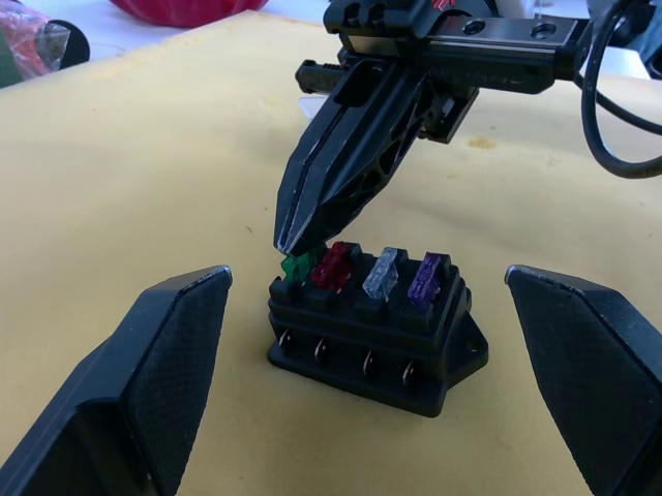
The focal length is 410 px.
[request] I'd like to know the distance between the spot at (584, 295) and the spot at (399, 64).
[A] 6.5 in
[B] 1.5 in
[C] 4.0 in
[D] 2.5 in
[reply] C
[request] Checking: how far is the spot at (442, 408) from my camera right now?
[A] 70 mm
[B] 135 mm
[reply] B
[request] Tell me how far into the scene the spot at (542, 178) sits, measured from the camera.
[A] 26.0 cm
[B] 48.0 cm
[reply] A
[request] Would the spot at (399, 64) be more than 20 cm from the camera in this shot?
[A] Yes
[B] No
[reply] B
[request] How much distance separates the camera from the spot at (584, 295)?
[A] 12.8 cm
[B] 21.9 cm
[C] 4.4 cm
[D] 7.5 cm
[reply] D
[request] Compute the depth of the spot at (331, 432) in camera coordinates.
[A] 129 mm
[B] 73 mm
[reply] A
